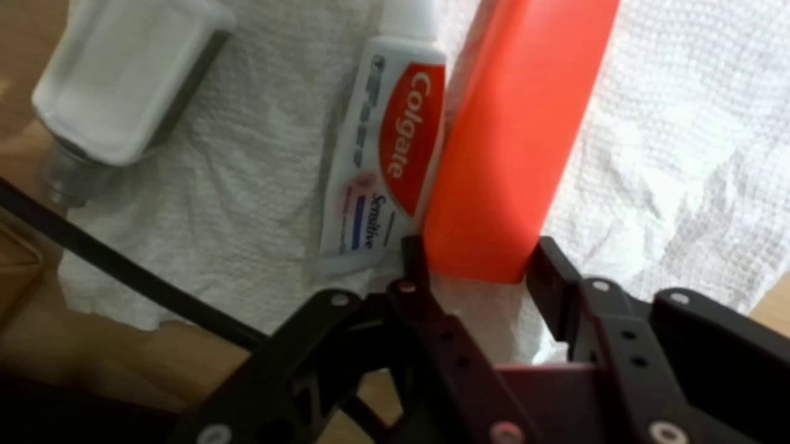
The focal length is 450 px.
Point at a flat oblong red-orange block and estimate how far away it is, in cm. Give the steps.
Position in the image: (519, 135)
Opposite edges: (459, 113), (569, 151)
Size in pixels = sqrt((569 - 459)**2 + (151 - 113)**2) = 116 px
True size ~ 3.9 cm
Distance from the camera = focal length * true size / size in pixels = 450 * 3.9 / 116 = 15.1 cm
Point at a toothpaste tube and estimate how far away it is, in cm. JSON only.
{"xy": [386, 141], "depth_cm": 14.7}
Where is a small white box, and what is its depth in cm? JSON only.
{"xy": [130, 81], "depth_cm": 12.7}
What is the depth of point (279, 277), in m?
0.174
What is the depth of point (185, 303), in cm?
13.3
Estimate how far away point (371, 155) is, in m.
0.150
